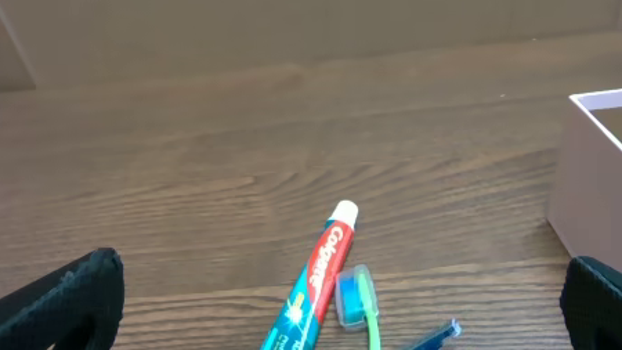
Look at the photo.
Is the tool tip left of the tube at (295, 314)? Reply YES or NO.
NO
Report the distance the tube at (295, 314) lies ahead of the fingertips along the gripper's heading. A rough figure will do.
11 cm
